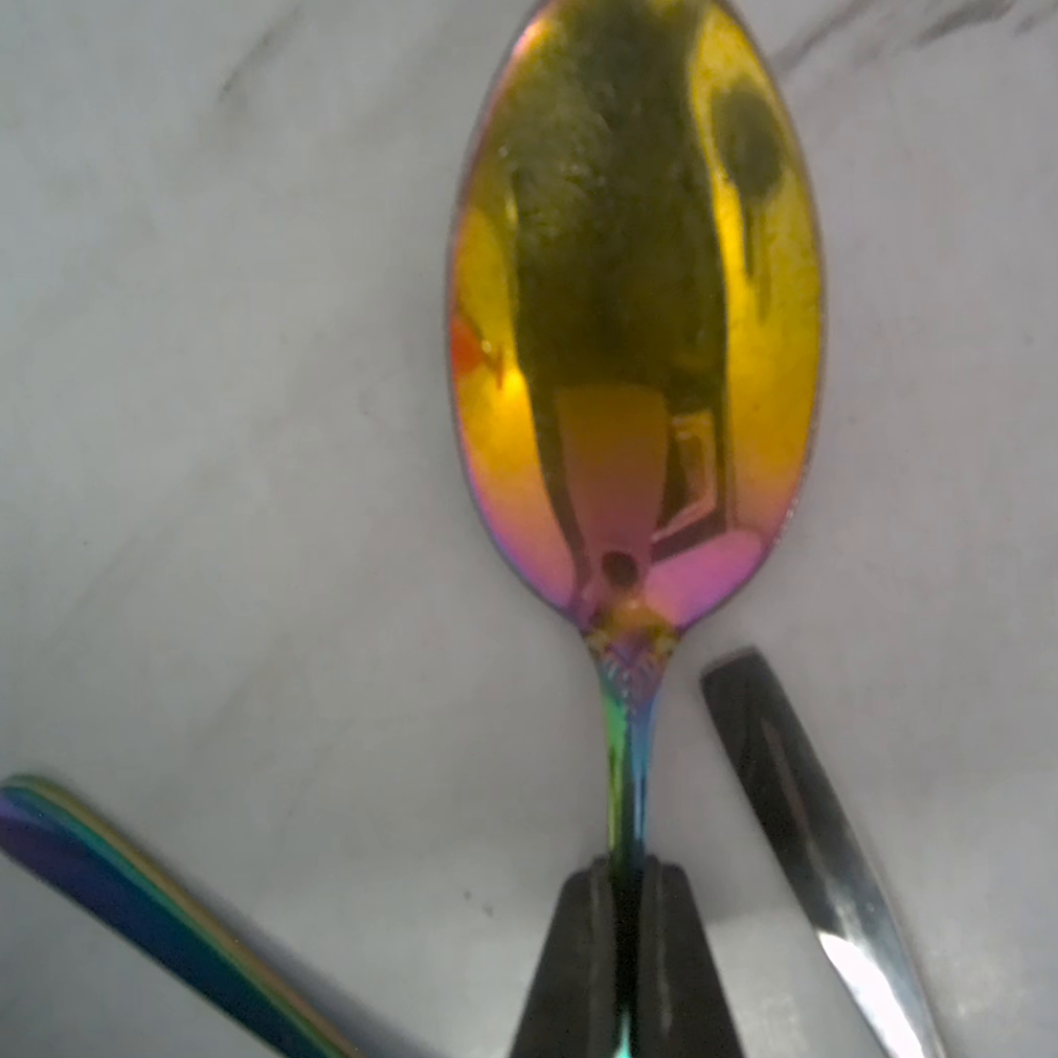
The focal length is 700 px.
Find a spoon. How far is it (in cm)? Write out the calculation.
Position in the image: (635, 234)
Opposite edges: (460, 447), (808, 447)
Apparent size = 808 − 460 = 348 px
Physical size ≈ 3.9 cm
Distance = focal length × physical size ÷ apparent size = 700 × 3.9 ÷ 348 = 7.8 cm
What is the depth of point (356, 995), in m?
0.100
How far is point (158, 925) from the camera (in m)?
0.099
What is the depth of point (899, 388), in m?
0.091
